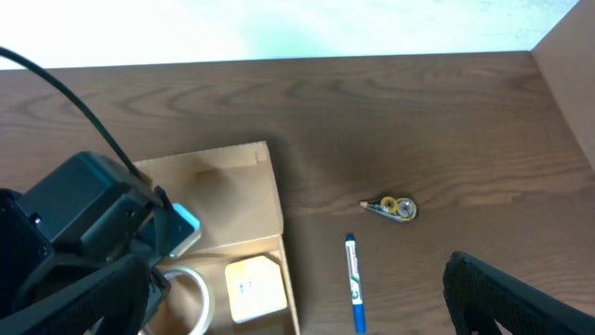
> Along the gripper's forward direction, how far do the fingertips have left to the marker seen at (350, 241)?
31.7 centimetres
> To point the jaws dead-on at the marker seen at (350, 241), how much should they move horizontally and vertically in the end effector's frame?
right by 8.6 centimetres and down by 23.8 centimetres
